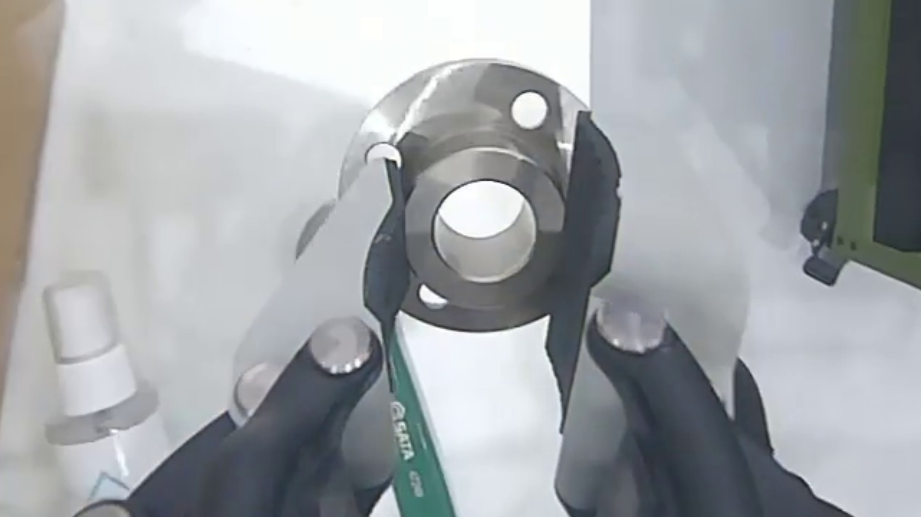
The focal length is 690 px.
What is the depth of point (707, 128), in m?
0.89
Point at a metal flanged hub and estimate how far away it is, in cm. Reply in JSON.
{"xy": [484, 124], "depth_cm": 12.9}
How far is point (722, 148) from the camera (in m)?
0.89
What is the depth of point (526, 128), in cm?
12.9
